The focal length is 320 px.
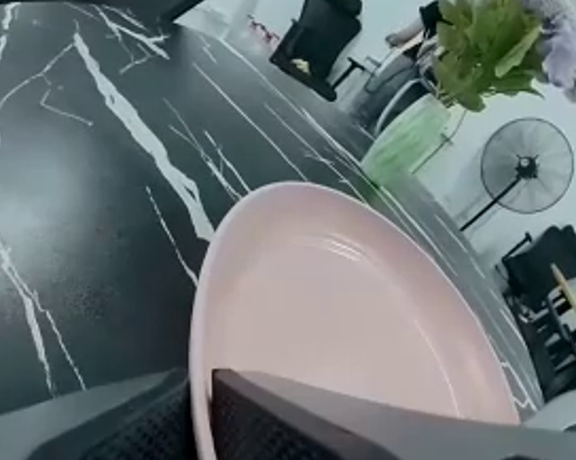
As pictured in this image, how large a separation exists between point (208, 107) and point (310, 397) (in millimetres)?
260

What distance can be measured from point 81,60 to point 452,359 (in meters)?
0.366

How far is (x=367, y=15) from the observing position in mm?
2321

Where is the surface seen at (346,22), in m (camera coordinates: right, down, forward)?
(0.526, -1.587, 2.273)

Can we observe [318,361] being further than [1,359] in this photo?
Yes

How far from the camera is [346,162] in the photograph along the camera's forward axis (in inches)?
16.40

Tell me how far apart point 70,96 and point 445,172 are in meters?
2.995

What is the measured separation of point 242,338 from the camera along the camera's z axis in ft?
0.467

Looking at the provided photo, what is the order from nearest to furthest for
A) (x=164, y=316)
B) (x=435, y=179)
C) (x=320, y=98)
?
(x=164, y=316) < (x=320, y=98) < (x=435, y=179)

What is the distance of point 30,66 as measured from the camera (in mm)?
157

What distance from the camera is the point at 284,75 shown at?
0.563 metres

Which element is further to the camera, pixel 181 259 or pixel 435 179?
pixel 435 179

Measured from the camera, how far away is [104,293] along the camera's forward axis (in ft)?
0.359

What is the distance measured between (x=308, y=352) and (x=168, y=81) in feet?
0.837

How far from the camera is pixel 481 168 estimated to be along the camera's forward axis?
2.623 metres

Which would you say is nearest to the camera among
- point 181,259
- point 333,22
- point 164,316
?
point 164,316

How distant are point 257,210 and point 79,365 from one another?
10.8cm

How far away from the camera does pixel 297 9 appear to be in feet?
7.766

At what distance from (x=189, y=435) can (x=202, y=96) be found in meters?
0.281

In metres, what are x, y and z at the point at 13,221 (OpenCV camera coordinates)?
(-0.109, -0.002, 0.098)

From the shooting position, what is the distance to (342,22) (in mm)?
2265

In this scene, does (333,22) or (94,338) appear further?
(333,22)

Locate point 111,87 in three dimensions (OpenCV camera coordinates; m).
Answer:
(-0.128, -0.108, 0.200)
